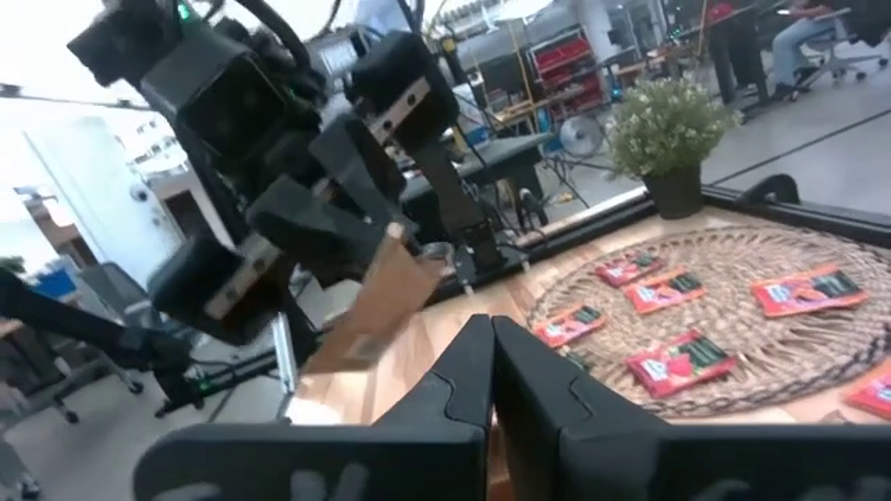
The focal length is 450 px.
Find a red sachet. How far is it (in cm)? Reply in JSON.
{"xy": [688, 361], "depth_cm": 40.1}
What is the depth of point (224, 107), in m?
0.203
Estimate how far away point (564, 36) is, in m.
4.321
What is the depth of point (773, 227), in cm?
57.8
